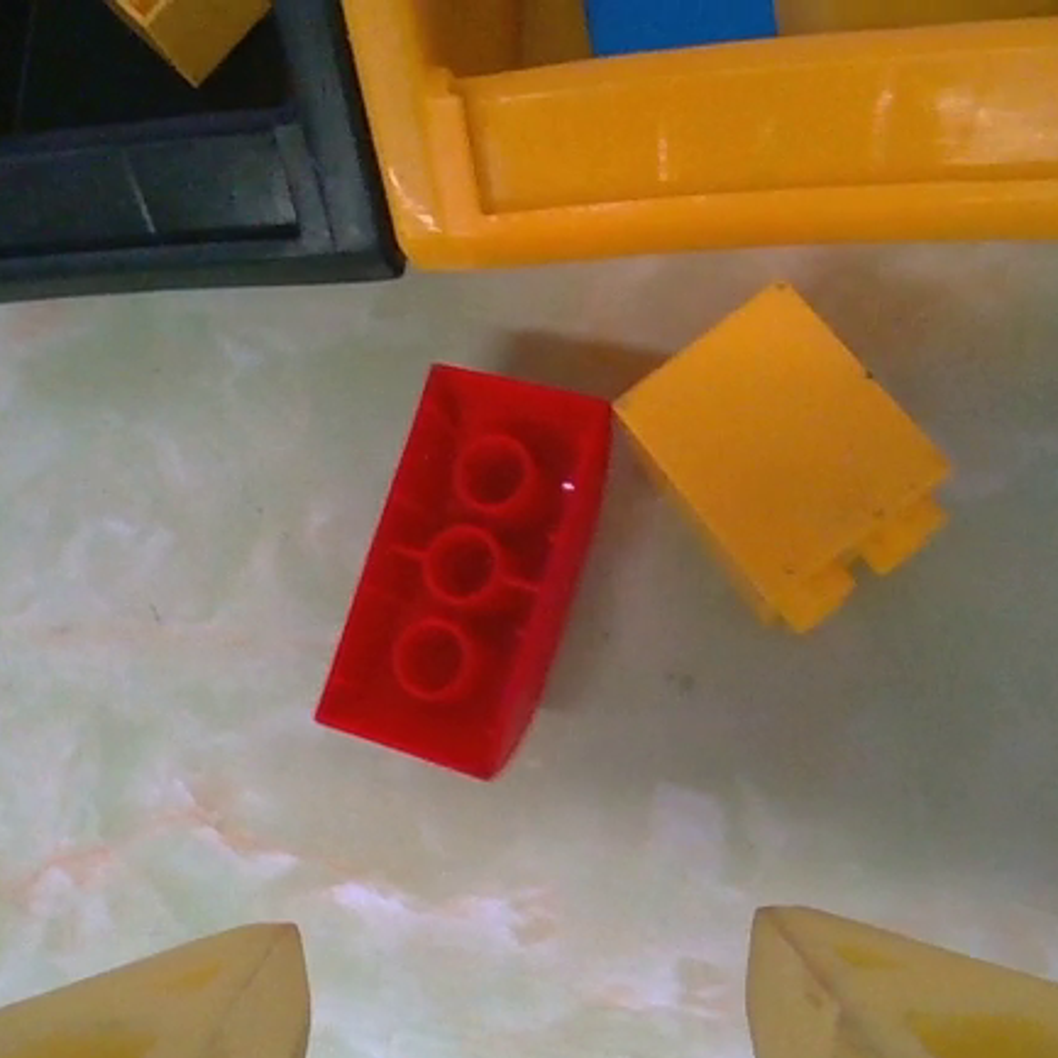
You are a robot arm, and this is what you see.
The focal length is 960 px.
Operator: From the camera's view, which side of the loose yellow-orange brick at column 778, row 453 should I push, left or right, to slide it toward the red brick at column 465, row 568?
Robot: right
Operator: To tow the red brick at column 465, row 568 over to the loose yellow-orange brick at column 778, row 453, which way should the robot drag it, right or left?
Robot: right
